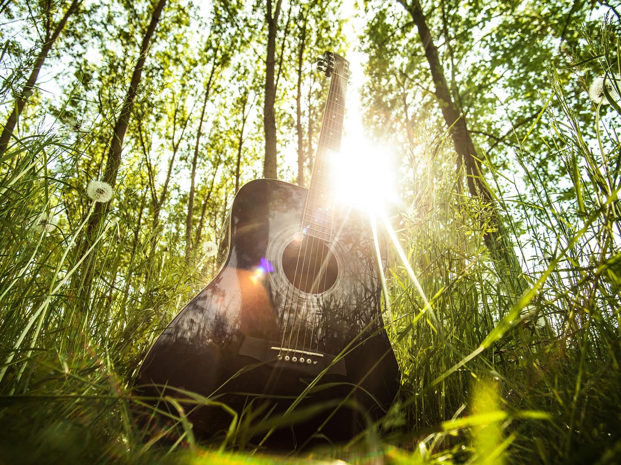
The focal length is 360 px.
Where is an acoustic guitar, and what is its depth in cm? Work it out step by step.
Position in the image: (285, 312)
Edges: (254, 439), (347, 64)
Size in the image = sqrt((347 - 254)^2 + (439 - 64)^2) = 386 px
True size ≈ 82.6 cm
Distance from the camera = focal length * true size / size in the image = 360 * 82.6 / 386 = 77.0 cm
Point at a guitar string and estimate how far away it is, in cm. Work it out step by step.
Position in the image: (295, 275)
Edges: (280, 353), (330, 83)
Size in the image = sqrt((330 - 280)^2 + (353 - 83)^2) = 275 px
True size ≈ 62.3 cm
Distance from the camera = focal length * true size / size in the image = 360 * 62.3 / 275 = 81.6 cm
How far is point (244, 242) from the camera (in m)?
0.867
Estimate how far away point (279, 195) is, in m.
0.961
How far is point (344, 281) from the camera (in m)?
0.862
